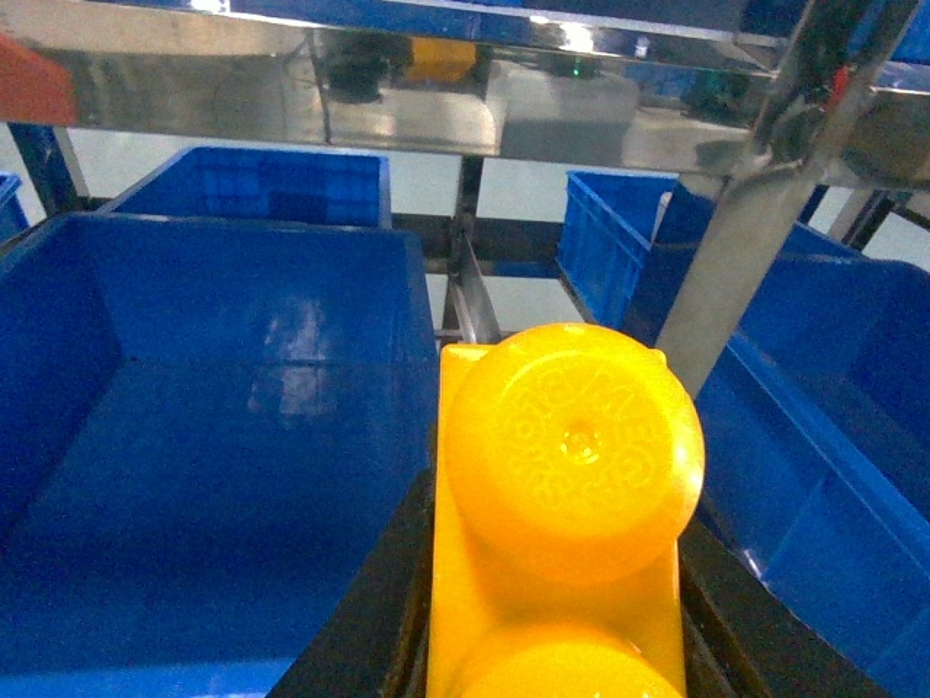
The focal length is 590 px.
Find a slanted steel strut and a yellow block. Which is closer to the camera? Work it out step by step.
Slanted steel strut: at (743, 233), depth ~ 23.9 cm
Yellow block: at (560, 493), depth ~ 6.2 cm
Compare the depths: 6.2 < 23.9
Closer to the camera: yellow block
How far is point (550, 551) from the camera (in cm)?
6.4
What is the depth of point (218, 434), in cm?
58.0
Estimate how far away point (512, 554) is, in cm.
6.6
